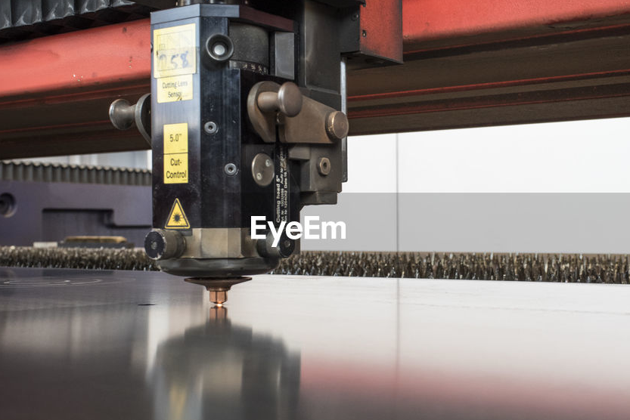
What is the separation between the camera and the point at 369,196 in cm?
339

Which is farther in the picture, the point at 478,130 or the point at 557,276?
the point at 478,130

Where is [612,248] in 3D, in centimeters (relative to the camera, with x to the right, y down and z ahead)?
(118, 15, 282)

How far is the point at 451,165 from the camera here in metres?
3.20

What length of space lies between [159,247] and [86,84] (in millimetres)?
867

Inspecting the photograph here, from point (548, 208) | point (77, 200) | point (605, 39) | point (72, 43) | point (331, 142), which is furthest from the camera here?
point (77, 200)

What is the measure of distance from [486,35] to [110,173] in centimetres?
492

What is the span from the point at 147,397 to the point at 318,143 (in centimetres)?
38

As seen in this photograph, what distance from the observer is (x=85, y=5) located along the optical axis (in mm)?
1328

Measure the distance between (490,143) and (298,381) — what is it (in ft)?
9.03

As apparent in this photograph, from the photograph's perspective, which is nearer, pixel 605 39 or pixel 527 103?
pixel 605 39

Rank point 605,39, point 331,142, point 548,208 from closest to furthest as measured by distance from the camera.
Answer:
1. point 331,142
2. point 605,39
3. point 548,208

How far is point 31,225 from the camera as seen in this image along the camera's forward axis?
476 cm

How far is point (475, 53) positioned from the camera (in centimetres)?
111

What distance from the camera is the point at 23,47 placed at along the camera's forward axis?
155 cm

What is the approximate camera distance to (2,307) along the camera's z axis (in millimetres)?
1040

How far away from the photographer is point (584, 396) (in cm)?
44

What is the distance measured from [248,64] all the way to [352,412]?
409mm

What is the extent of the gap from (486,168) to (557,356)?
2.59 meters

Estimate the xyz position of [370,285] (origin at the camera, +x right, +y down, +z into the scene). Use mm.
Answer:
(110, 149, 1423)

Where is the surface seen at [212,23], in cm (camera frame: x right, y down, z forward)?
(-10, -18, 71)

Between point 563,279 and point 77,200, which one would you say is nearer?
point 563,279

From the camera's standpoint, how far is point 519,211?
3005 millimetres
